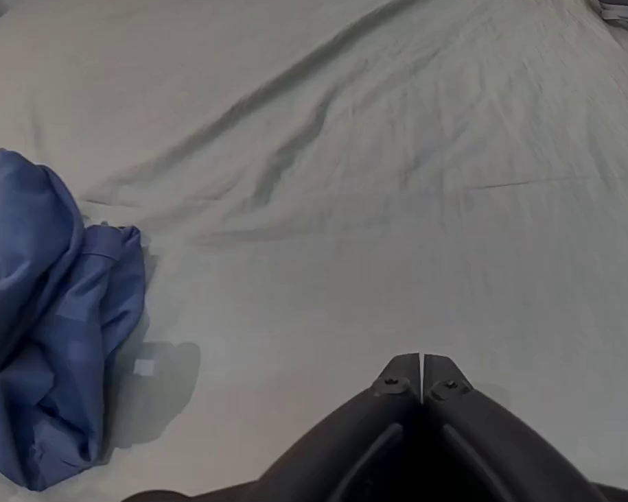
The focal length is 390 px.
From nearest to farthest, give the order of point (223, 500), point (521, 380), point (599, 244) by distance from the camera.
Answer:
point (223, 500), point (521, 380), point (599, 244)

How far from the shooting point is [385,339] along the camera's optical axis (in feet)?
0.648

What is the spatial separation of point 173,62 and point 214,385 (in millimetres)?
386

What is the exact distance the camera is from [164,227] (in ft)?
0.883

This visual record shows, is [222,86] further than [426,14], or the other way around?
[426,14]

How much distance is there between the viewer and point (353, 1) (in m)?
0.469

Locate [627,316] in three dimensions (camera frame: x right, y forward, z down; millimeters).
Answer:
(172, 169, 45)

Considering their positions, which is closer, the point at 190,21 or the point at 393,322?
the point at 393,322

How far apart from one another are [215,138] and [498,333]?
0.262 metres

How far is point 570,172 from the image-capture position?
23.5 cm

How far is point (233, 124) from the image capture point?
326 mm

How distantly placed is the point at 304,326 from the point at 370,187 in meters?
0.106

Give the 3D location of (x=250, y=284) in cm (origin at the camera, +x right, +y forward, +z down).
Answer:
(-3.8, 23.1, 2.0)

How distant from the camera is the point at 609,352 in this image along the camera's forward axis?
0.162 meters

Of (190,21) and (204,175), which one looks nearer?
(204,175)

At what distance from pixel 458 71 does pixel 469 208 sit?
180 millimetres

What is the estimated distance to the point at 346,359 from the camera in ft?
0.641

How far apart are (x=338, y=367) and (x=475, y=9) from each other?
1.585 ft

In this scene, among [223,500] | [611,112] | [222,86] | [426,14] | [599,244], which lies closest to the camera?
[223,500]

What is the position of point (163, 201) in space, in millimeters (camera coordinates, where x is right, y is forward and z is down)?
(-115, 284, -33)

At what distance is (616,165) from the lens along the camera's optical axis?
23.0 cm

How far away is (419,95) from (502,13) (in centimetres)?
25.6

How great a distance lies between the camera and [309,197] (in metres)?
0.263
